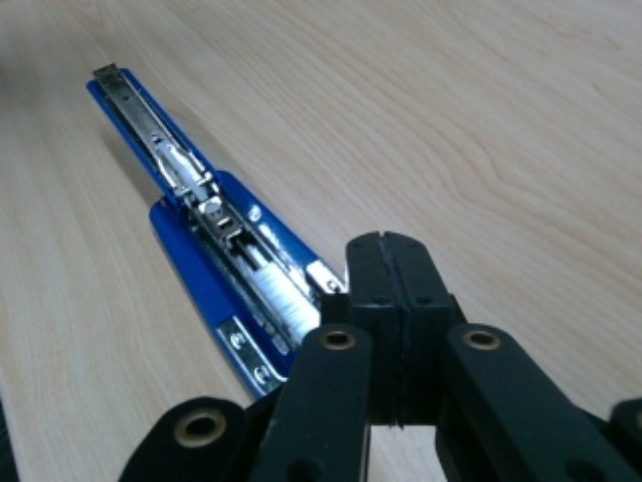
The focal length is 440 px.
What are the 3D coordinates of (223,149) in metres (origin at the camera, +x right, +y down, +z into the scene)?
(-0.058, -0.054, 0.263)

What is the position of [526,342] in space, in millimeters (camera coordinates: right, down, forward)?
(86, 42, 177)

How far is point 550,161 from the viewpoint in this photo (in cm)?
23.5

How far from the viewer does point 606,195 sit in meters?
0.218

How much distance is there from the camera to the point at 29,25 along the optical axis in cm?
37.3

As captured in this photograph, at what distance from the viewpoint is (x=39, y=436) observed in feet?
0.571

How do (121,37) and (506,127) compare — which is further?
(121,37)

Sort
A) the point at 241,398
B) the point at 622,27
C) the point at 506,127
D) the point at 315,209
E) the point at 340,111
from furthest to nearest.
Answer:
the point at 622,27 > the point at 340,111 > the point at 506,127 > the point at 315,209 > the point at 241,398

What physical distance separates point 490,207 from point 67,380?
0.210 meters

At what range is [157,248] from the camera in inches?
8.82

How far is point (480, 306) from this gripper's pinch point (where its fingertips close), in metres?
0.097

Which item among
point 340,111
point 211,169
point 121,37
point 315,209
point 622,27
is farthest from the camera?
point 121,37

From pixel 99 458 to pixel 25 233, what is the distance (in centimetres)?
13.2

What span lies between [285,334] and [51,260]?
140 mm

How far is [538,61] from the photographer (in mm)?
291

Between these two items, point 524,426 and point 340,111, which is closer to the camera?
point 524,426

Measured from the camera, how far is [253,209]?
0.215 meters

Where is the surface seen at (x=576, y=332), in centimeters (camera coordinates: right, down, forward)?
(10.8, 3.9, 17.7)

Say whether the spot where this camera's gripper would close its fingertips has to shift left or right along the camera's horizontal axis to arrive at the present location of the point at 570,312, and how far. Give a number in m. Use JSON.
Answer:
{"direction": "right", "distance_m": 0.094}

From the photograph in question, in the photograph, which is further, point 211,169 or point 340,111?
point 340,111

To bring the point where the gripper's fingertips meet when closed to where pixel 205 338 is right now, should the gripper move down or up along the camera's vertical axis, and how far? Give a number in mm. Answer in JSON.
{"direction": "down", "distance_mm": 36}

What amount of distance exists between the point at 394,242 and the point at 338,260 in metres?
0.110

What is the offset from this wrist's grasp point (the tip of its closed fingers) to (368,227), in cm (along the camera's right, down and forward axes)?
(0.9, -1.3, 10.8)

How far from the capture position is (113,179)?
0.840 feet

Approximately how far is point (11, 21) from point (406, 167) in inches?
14.38

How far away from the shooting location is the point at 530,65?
289mm

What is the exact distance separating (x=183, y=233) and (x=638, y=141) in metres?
0.255
